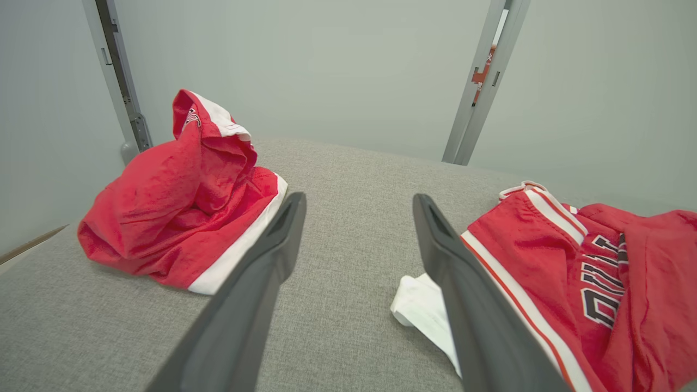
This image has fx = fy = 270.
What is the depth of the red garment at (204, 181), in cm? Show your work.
True size: about 15.4 cm
Opposite edges: (132, 274), (245, 130)
Apparent size = sqrt((245 - 132)^2 + (274 - 130)^2) = 183 px
Distance from the camera = focal length * true size / apparent size = 270 * 15.4 / 183 = 22.7 cm
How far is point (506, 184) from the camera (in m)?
0.41
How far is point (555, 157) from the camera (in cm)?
71.5
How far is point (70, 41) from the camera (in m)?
0.47
